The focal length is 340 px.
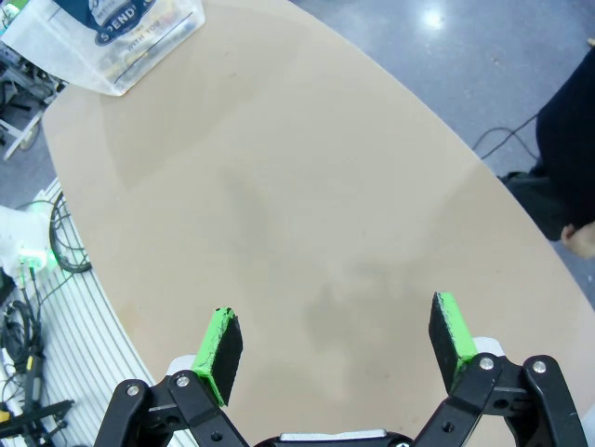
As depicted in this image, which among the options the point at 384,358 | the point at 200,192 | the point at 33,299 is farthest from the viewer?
the point at 33,299

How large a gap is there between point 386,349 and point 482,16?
199.0 cm

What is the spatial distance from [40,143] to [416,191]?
2012 mm

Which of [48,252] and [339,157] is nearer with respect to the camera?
[339,157]

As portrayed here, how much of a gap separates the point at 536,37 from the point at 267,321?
2.153 meters

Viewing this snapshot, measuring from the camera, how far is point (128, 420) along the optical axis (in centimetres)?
7.0

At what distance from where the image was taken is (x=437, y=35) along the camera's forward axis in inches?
58.37

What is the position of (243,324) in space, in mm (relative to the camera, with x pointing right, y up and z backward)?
(-78, -133, -462)

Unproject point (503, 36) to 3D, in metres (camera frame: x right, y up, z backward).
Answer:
(1.158, 1.090, -1.433)

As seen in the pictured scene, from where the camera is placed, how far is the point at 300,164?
50.0 cm

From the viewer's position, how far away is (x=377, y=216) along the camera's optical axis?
46.6 centimetres

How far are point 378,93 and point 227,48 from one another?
0.300 meters

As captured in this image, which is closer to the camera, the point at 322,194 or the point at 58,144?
the point at 322,194

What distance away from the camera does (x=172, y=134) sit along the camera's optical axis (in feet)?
1.793

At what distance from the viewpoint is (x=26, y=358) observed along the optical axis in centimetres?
60.7

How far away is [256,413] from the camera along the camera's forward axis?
43.4 cm

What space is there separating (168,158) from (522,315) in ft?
2.012

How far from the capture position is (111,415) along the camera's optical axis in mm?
71

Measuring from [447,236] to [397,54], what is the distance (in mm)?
1401

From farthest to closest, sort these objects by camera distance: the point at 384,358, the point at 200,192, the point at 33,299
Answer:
the point at 33,299
the point at 200,192
the point at 384,358

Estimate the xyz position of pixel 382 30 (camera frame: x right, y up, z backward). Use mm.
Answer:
(444, 1052, -1528)

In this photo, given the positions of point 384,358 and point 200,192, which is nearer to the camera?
point 384,358

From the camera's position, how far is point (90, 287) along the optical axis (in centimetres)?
65.3
